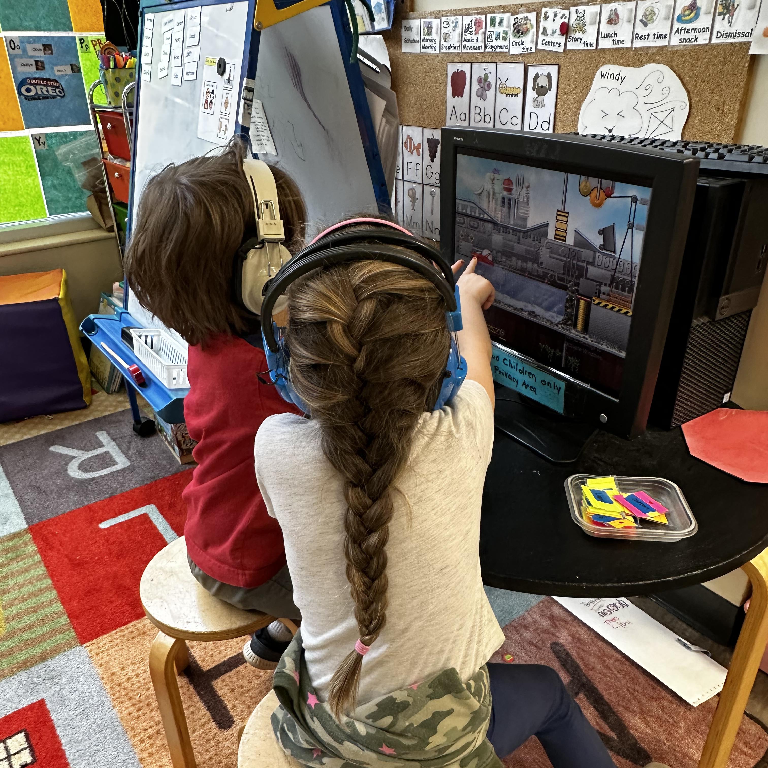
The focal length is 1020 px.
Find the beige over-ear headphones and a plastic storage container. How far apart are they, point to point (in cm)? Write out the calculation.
Beige over-ear headphones: at (265, 241), depth ≈ 112.3 cm
Plastic storage container: at (645, 528), depth ≈ 103.1 cm
Difference in the image plane ≈ 50.0 cm
Depth difference = 112.3 - 103.1 = 9.2 cm
Distance = sqrt(difference in the image plane^2 + depth difference^2) = sqrt(50.0^2 + 9.2^2) = 50.8 cm
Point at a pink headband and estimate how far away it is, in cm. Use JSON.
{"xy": [360, 222], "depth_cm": 94.7}
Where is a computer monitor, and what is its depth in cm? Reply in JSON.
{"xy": [571, 261], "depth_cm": 110.5}
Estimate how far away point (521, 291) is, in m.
1.187
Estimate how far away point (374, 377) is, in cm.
88.0
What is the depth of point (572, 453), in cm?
115.7
